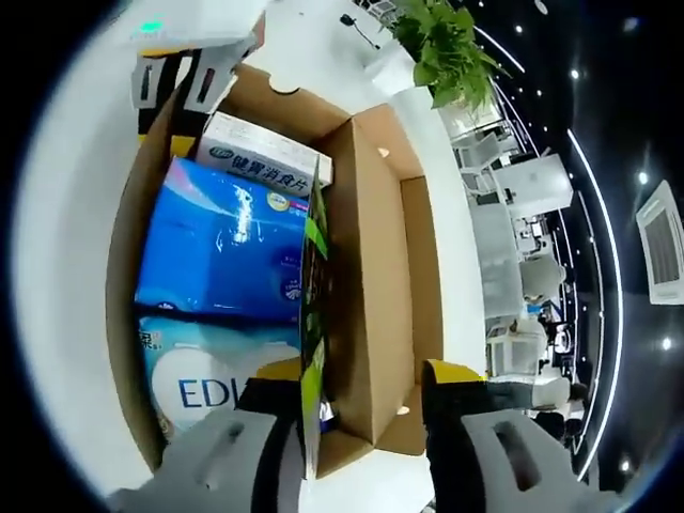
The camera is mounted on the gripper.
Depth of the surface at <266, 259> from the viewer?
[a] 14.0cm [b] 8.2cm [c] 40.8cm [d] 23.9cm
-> a
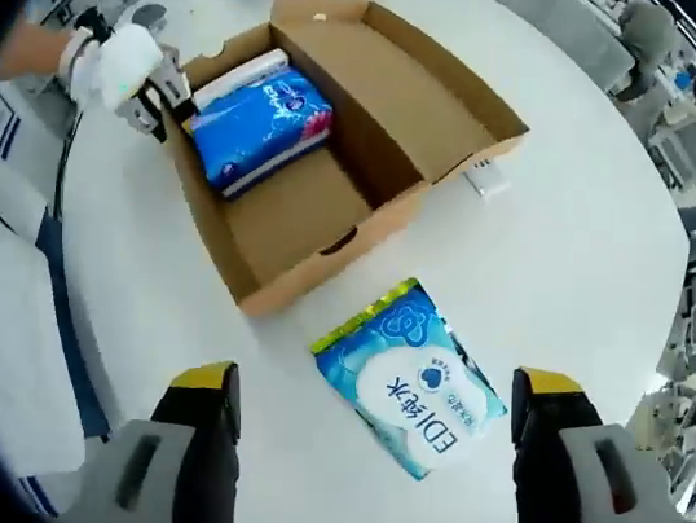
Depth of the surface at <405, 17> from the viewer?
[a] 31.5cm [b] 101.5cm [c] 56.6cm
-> a
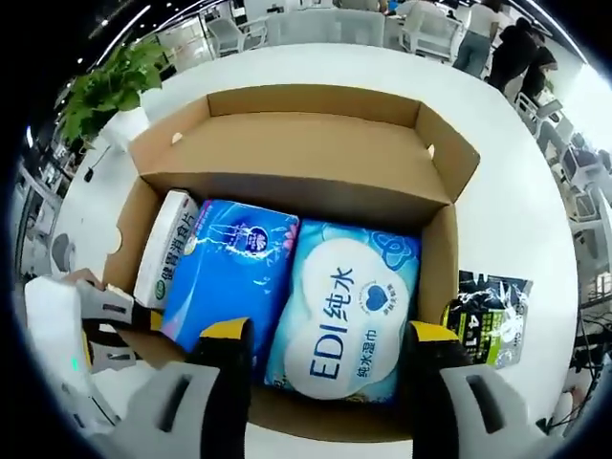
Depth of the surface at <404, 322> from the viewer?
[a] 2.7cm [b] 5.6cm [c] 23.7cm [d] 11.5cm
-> d
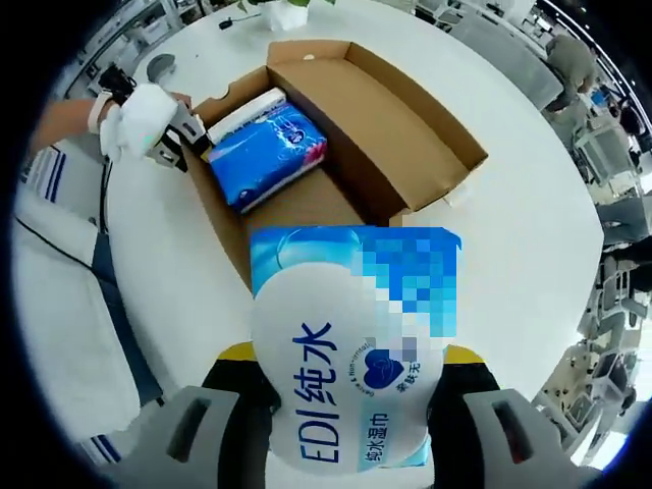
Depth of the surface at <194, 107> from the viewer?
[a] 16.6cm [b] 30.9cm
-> b
